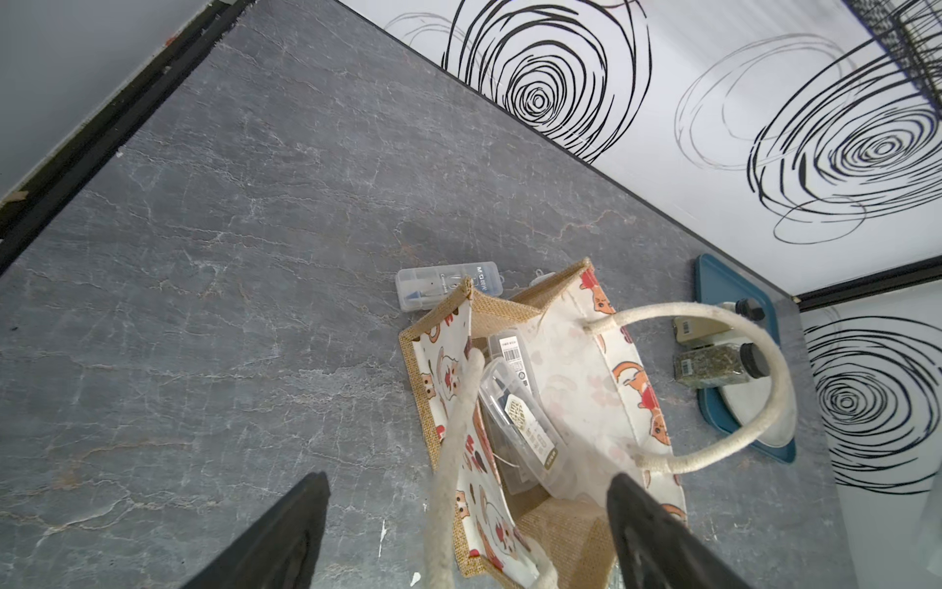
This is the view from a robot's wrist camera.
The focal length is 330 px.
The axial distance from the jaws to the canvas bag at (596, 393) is 7.0 in.
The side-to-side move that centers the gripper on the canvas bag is 4.8 in to the right.
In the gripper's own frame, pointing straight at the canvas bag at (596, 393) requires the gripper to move down.
